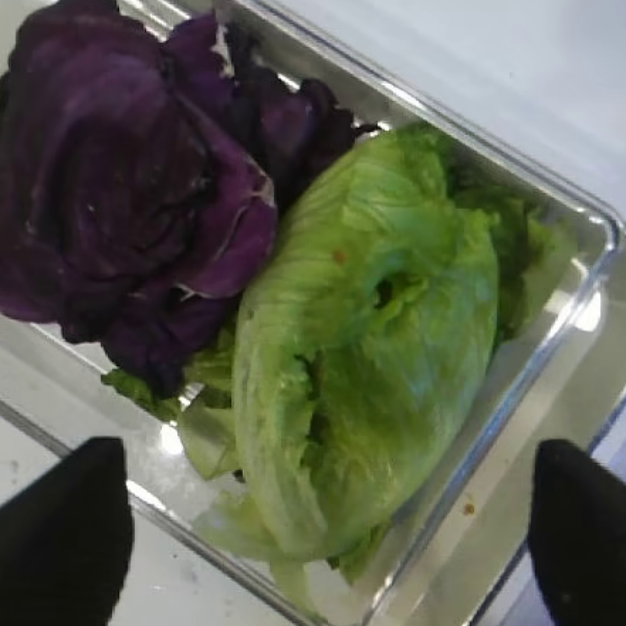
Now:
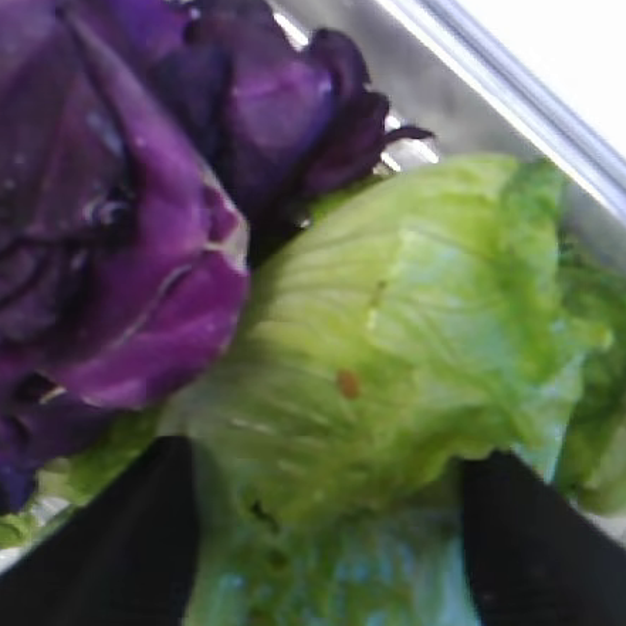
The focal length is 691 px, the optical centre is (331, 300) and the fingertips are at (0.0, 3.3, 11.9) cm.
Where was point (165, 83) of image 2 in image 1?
[224, 119]
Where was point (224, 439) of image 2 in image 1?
[276, 313]
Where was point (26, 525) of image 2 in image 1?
[177, 408]
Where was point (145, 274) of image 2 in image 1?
[225, 215]
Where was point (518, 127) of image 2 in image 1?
[422, 117]
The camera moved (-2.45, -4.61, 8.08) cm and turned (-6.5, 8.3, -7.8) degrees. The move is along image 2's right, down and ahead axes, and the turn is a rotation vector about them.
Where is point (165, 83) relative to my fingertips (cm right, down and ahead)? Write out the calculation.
Same point in image 1: (224, 119)
Lens distortion: small
With the camera's turn undone = (224, 119) rotated by (6.5, -8.3, 7.8) degrees = (146, 4)
Disparity in y = 4 − 83 = -79 px
Pixels from centre = 4 − 300 = -296 px
Depth = (focal length × move down − pixels from centre × move ahead) / disparity = (691 × (-4.61) − (-296) × 8.08) / (-79) = (-3185.51 − (-2391.68)) / (-79) = -793.83 / (-79) = 10.0 cm
Right of the camera = (x − centre x) × depth / focal length = (165 − 331) × 10.0 / 691 = -2.4 cm
Down from the camera = (y − centre y) × depth / focal length = (83 − 300) × 10.0 / 691 = -3.1 cm
From the fingertips = (right, down, depth) − fingertips = (-2.4, -3.1, 10.0) − (0.0, 3.3, 11.9) = (-2.4, -6.4, -1.9) cm
If I closed now, would that point be between the fingertips? no
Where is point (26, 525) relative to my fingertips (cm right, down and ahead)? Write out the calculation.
Same point in image 1: (177, 408)
Lens distortion: small
With the camera's turn undone = (177, 408) rotated by (6.5, -8.3, 7.8) degrees = (61, 302)
Disparity in y = 302 − 525 = -223 px
Pixels from centre = 302 − 300 = 2 px
Depth = (focal length × move down − pixels from centre × move ahead) / disparity = (691 × (-4.61) − 2 × 8.08) / (-223) = (-3185.51 − 16.16) / (-223) = -3201.67 / (-223) = 14.4 cm
Right of the camera = (x − centre x) × depth / focal length = (26 − 331) × 14.4 / 691 = -6.4 cm
Down from the camera = (y − centre y) × depth / focal length = (525 − 300) × 14.4 / 691 = 4.7 cm
From the fingertips = (right, down, depth) − fingertips = (-6.4, 4.7, 14.4) − (0.0, 3.3, 11.9) = (-6.4, 1.4, 2.5) cm
If I closed now, would that point be between the fingertips? no
